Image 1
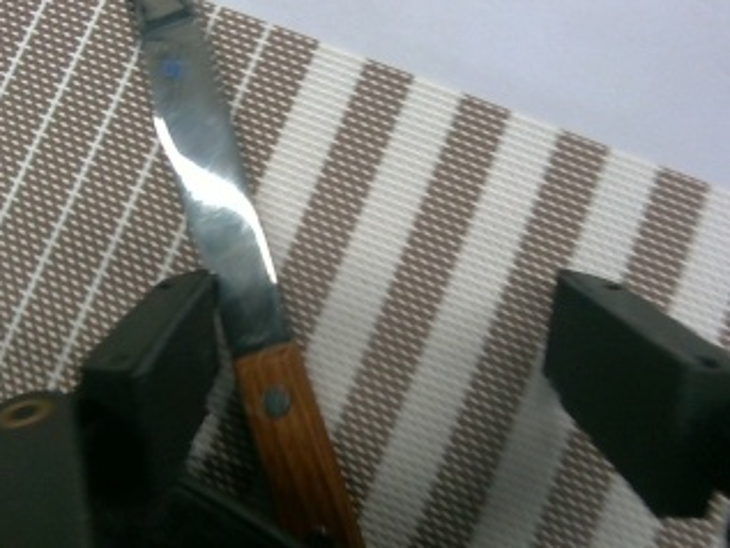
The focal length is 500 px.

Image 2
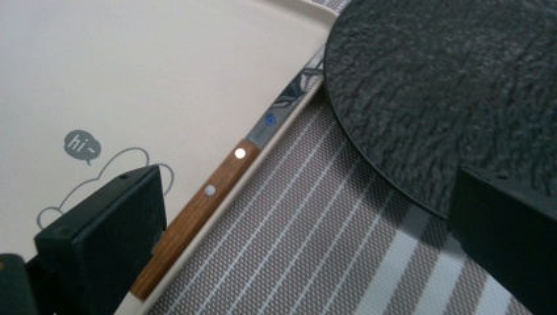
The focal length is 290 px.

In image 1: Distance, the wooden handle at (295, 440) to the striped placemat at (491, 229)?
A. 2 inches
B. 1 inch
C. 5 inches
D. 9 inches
A
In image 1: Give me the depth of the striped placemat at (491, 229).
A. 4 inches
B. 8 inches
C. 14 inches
A
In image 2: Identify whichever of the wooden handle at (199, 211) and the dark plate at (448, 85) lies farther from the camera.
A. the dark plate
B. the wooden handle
A
